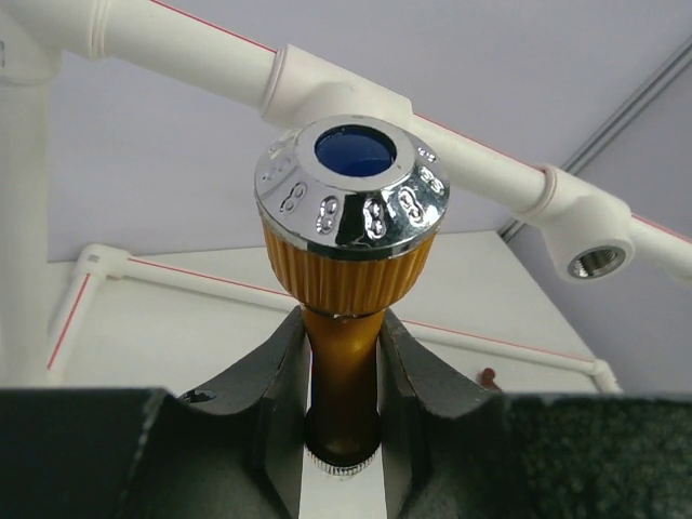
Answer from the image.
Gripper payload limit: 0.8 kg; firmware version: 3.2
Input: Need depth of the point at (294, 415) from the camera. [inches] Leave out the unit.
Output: 3.7
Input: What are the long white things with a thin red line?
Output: Pipes
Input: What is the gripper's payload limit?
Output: The gripper's payload limit is 0.8 kg.
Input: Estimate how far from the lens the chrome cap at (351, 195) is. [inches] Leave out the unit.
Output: 3.5
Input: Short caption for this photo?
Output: Gripper holding a gold and chrome object
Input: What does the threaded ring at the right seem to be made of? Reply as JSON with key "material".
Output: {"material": "metal"}
